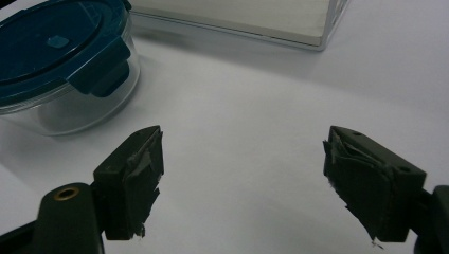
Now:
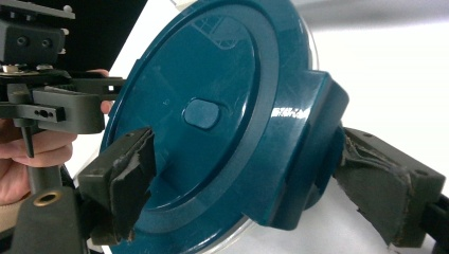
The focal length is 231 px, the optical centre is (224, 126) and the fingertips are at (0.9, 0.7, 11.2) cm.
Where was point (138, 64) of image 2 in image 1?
[22, 12]
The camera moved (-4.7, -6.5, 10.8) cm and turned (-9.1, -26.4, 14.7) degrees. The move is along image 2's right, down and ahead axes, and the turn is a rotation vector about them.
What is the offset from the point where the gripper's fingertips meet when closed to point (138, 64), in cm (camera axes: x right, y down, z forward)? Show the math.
Same point in image 1: (22, 12)
Lens distortion: small
Corrected for the turn = (22, 12) rotated by (9.1, 26.4, -14.7) degrees = (135, 33)
Disparity in y = 33 - 64 = -31 px
Pixels from centre = 33 - 126 = -93 px
Depth = (focal length × move down - pixels from centre × move ahead) / disparity = (231 × (-6.5) - (-93) × 10.8) / (-31) = (-1501.5 - (-1004.4)) / (-31) = -497.1 / (-31) = 16.0 cm
Right of the camera = (x - centre x) × depth / focal length = (138 - 224) × 16.0 / 231 = -6.0 cm
Down from the camera = (y - centre y) × depth / focal length = (64 - 126) × 16.0 / 231 = -4.3 cm
Offset = (right, down, depth) - fingertips = (-6.0, -4.3, 16.0) - (0.9, 0.7, 11.2) = (-6.9, -5.0, 4.8) cm
Between the fingers? no
